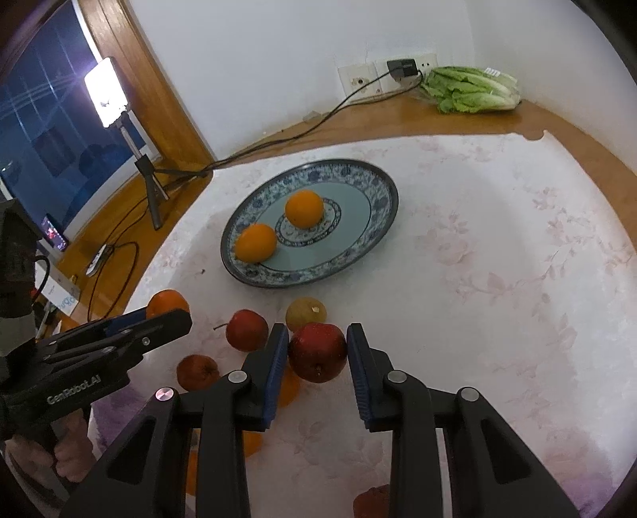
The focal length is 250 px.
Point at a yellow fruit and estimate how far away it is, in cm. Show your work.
Pixel: (303, 207)
Endpoints: (293, 225), (315, 193)
Apparent size = √((315 − 293)² + (225 − 193)²) = 39 px
Actual size ≈ 3.4 cm
Depth = focal length × actual size / apparent size = 250 × 3.4 / 39 = 21.8 cm
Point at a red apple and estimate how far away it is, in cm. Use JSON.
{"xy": [317, 353], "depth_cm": 10.8}
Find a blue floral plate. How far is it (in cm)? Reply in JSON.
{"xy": [359, 195], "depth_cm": 23.3}
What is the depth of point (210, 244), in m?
0.275
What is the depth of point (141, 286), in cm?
28.0
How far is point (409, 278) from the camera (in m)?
0.167
